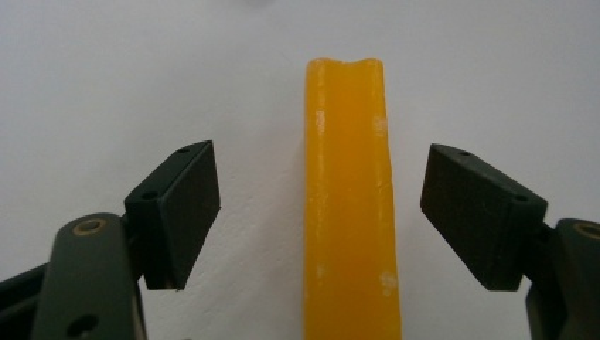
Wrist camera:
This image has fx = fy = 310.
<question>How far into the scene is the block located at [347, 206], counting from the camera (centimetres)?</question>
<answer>10.1</answer>
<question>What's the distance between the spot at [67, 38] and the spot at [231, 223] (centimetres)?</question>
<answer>16.3</answer>
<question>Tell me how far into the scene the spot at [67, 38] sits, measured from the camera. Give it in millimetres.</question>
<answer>196</answer>
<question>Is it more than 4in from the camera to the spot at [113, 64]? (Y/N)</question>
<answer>Y</answer>
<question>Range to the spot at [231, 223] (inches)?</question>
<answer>6.5</answer>
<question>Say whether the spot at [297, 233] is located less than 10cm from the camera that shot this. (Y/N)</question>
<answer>N</answer>
